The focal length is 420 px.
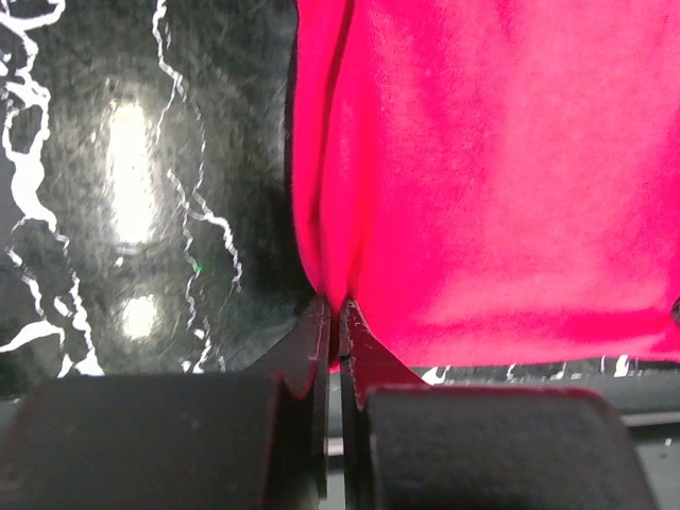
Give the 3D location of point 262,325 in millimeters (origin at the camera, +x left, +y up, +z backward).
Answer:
(29, -25, -152)

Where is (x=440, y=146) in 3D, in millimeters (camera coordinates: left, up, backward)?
(-33, 38, -138)

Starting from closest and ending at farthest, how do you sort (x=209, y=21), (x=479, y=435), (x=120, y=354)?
(x=479, y=435) → (x=209, y=21) → (x=120, y=354)

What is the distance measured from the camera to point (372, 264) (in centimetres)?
14.6

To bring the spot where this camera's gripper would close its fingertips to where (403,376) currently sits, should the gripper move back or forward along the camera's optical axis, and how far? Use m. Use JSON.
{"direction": "back", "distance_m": 0.066}

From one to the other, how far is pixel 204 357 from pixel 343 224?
0.071 meters

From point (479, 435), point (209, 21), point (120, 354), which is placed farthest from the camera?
point (120, 354)

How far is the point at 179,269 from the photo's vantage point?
0.139 m

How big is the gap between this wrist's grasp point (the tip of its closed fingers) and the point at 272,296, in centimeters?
2.4

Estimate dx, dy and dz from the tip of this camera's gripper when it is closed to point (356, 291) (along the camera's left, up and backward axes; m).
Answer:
(-0.007, 0.008, 0.001)

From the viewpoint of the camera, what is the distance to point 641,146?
0.153 metres

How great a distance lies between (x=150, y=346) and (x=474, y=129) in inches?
5.31

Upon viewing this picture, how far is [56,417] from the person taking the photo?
1.27 inches

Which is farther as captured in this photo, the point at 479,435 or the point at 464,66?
the point at 464,66

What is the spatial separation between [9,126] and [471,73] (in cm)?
13.9

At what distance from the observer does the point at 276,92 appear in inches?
5.06

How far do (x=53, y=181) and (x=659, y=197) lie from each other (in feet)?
0.705

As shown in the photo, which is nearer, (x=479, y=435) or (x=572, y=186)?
(x=479, y=435)

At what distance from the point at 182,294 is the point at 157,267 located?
0.012m

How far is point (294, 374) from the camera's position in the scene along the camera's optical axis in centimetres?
8.2

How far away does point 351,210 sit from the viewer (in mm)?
139

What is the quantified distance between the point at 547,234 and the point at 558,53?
0.205 feet

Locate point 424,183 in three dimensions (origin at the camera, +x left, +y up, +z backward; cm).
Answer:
(-2.8, 2.6, -14.1)

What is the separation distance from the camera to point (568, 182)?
152 millimetres

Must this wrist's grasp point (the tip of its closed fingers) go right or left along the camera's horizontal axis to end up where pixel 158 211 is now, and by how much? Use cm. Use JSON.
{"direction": "left", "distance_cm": 5.7}

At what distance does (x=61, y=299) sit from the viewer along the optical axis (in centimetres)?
13.4
